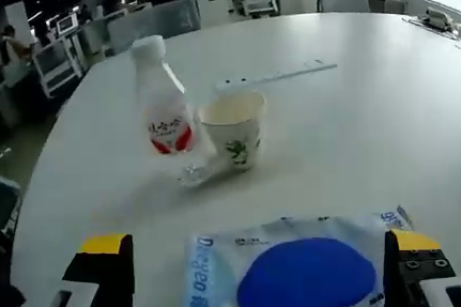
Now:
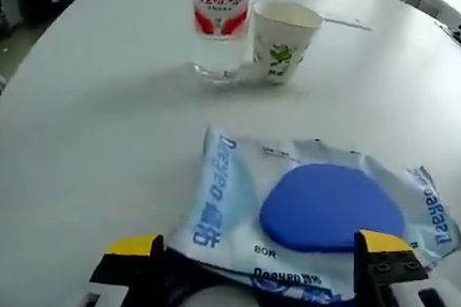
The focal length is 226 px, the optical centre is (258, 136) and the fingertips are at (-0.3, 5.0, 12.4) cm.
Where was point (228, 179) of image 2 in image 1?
[208, 273]
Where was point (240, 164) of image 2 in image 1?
[217, 258]
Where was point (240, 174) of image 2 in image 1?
[218, 267]
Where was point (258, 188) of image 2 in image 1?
[234, 276]
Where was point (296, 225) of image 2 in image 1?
[269, 300]
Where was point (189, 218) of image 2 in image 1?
out of view
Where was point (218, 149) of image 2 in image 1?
[197, 251]
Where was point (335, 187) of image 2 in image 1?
[302, 260]
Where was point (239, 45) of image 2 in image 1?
[197, 150]
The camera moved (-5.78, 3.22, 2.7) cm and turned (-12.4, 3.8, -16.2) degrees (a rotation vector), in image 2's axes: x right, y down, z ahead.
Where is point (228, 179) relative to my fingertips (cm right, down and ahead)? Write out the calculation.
Same point in image 1: (208, 273)
Lens distortion: too large to triangulate
Depth ≈ 15.1 cm
Right of the camera = (x - centre x) * depth / focal length = (228 - 258) * 15.1 / 226 = -2.0 cm
Down from the camera = (y - centre y) * depth / focal length = (179 - 136) * 15.1 / 226 = 2.9 cm
From the fingertips = (right, down, depth) - fingertips = (-2.0, 2.9, 15.1) - (-0.3, 5.0, 12.4) = (-1.7, -2.1, 2.7) cm
Between the fingers? no
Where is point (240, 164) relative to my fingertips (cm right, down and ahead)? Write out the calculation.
Same point in image 1: (217, 258)
Lens distortion: too large to triangulate
Depth ≈ 16.7 cm
Right of the camera = (x - centre x) * depth / focal length = (240 - 258) * 16.7 / 226 = -1.3 cm
Down from the camera = (y - centre y) * depth / focal length = (164 - 136) * 16.7 / 226 = 2.1 cm
From the fingertips = (right, down, depth) - fingertips = (-1.3, 2.1, 16.7) - (-0.3, 5.0, 12.4) = (-1.0, -2.9, 4.3) cm
Between the fingers? no
